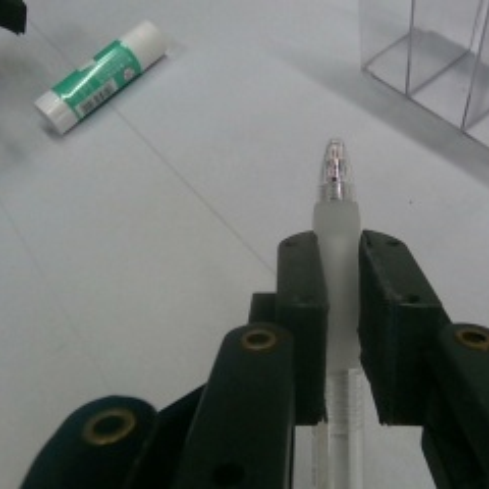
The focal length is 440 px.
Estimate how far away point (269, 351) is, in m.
0.066
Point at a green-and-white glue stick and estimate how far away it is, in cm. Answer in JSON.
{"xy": [100, 76], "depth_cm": 28.9}
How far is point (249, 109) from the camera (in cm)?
28.2
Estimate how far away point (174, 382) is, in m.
0.199
